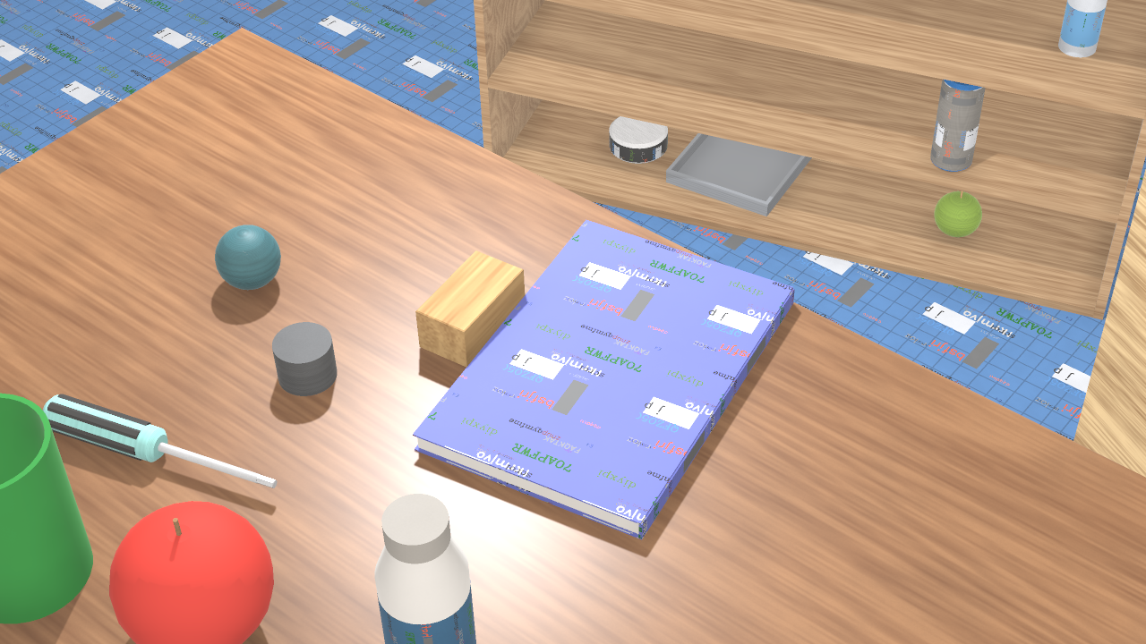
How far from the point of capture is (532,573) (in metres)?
0.894

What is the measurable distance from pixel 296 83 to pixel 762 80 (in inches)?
48.12

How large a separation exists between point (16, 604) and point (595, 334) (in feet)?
1.154

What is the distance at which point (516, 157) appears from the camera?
2.488m

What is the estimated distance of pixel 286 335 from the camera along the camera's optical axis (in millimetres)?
990

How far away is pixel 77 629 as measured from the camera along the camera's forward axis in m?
0.874

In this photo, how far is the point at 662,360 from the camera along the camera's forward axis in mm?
989

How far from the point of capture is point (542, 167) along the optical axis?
8.103 feet

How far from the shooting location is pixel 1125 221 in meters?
2.121

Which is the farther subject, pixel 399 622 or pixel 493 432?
pixel 493 432

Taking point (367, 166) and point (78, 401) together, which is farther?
point (367, 166)

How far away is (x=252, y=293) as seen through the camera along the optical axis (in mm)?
1056

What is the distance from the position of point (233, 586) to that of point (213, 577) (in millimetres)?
11

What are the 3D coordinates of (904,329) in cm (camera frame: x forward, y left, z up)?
(222.9, -43.0, -1.0)

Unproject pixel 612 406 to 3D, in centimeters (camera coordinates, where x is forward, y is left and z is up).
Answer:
(96.2, -2.2, -4.7)

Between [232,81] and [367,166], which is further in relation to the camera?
[232,81]

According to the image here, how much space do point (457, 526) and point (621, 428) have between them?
0.350 ft
